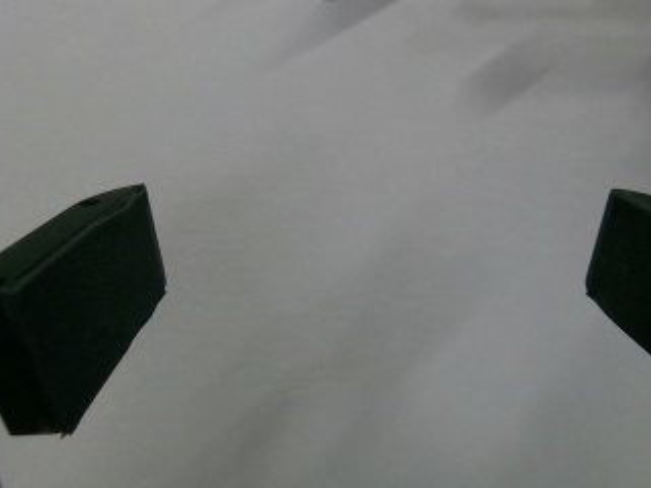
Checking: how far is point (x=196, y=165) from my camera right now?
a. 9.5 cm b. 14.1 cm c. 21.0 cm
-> c
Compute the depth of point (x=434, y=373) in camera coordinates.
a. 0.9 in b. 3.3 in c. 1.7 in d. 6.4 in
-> d
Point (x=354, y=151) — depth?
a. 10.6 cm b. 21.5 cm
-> b
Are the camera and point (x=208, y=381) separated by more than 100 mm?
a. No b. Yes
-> b
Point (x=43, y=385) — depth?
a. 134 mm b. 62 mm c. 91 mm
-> b
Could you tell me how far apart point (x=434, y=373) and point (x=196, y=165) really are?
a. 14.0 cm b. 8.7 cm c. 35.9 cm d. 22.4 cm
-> a
